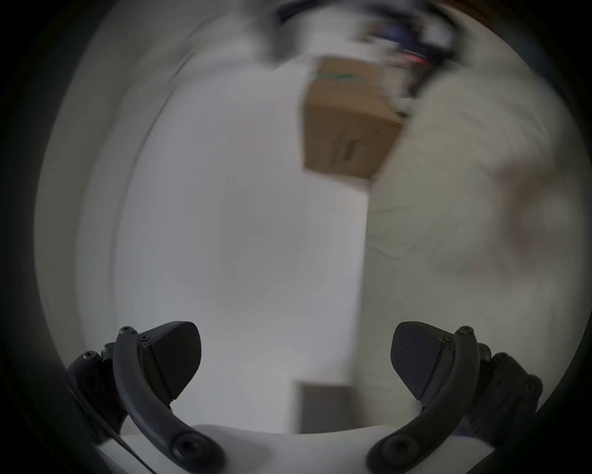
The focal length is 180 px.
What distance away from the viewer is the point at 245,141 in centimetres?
126.4

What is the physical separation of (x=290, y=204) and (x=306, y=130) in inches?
20.04

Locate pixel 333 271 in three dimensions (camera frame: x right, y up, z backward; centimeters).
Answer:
(23.8, -22.2, -111.1)

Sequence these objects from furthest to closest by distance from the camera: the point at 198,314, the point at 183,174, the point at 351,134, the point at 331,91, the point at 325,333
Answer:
the point at 183,174 > the point at 198,314 > the point at 325,333 > the point at 351,134 > the point at 331,91

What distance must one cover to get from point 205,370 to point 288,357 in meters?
0.825

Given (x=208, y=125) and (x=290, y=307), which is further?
(x=208, y=125)

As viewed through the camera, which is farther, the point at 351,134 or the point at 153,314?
the point at 153,314

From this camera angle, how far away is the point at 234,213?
1222mm

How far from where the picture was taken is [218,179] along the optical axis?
126.1 centimetres

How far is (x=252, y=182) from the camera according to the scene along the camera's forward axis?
48.34 inches

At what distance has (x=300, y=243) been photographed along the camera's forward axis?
115.3 centimetres

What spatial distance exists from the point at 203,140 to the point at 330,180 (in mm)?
1223

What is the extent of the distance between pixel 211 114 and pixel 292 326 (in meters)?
2.069

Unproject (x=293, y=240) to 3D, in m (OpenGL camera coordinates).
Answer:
(-0.020, -0.021, -1.160)

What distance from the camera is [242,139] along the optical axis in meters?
1.269

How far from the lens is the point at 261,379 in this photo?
107.0 centimetres

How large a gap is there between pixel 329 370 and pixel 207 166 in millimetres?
1889

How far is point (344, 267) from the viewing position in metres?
1.103

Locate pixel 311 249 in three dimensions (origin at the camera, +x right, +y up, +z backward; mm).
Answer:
(98, -81, -1141)

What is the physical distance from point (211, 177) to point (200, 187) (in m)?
0.125

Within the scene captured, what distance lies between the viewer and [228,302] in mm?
1167

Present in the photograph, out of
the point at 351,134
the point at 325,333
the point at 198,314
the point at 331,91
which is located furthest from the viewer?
the point at 198,314

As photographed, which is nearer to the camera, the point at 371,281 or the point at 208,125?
the point at 371,281
